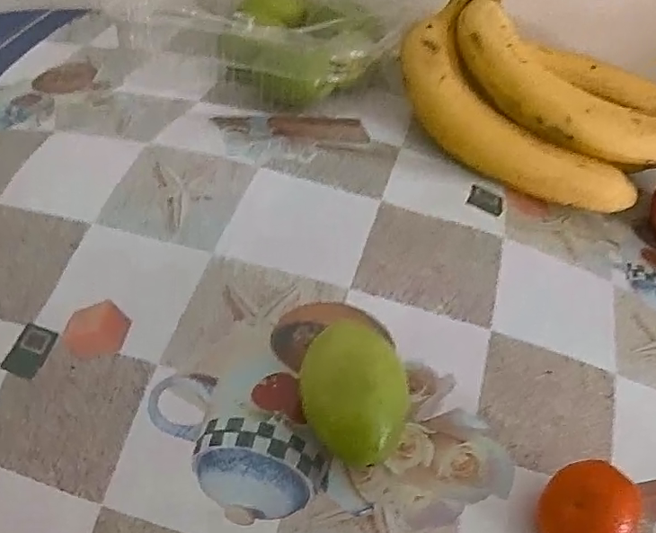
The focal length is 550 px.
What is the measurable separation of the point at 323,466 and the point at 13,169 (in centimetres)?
24.4

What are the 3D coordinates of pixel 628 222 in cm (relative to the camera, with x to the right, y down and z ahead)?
(19.1, -3.9, 32.5)

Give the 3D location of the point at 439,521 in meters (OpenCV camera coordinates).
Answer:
(0.041, 0.094, 0.185)

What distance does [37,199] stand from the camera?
0.27 meters

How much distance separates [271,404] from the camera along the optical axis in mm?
211

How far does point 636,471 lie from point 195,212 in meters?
0.24

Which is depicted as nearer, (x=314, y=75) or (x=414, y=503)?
(x=414, y=503)

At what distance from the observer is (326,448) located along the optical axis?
20.1 cm

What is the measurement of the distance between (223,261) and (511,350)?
0.452ft

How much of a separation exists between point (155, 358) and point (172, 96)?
0.653 feet

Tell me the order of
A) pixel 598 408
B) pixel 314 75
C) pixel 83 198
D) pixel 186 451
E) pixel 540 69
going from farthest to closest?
1. pixel 314 75
2. pixel 540 69
3. pixel 83 198
4. pixel 598 408
5. pixel 186 451

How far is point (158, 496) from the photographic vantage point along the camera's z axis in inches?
7.16

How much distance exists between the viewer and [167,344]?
223 millimetres

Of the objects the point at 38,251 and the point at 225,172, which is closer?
the point at 38,251

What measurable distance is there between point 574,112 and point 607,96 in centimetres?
5.4

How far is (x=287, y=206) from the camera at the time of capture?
279 millimetres

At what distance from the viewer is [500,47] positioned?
0.969 ft

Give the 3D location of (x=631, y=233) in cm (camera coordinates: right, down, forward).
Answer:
(18.9, -3.2, 31.8)

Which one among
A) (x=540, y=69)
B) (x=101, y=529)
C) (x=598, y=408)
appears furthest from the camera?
(x=540, y=69)

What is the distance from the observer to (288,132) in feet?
1.06

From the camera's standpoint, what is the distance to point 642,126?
287 mm

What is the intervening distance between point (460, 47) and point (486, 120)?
54 millimetres
